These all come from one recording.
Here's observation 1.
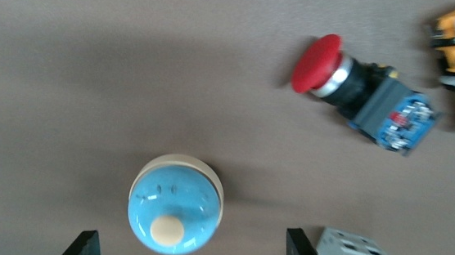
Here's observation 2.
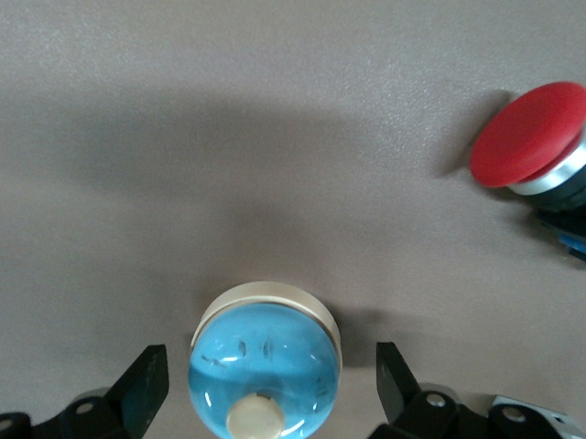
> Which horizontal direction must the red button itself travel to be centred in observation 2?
left
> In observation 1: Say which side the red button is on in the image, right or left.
right
